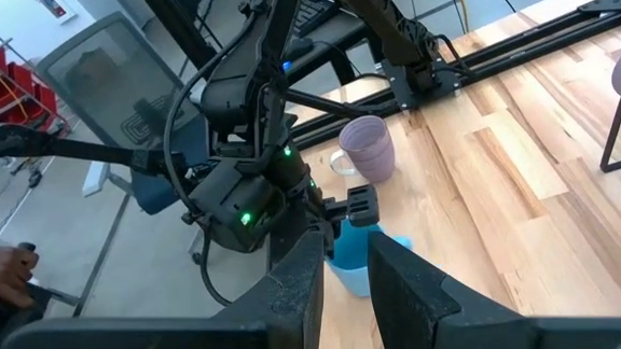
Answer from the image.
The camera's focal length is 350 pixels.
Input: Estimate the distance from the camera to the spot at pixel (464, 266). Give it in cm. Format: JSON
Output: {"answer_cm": 48}
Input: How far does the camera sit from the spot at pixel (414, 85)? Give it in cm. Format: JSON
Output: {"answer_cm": 73}
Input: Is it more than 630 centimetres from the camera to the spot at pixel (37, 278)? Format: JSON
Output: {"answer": false}
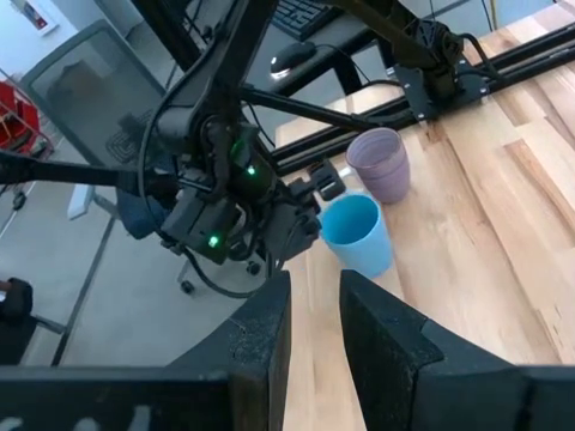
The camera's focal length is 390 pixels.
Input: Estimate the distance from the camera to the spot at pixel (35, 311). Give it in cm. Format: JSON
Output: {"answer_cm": 252}
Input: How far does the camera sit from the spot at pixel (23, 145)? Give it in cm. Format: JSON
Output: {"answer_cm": 412}
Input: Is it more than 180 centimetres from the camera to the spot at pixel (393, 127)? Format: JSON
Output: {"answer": false}
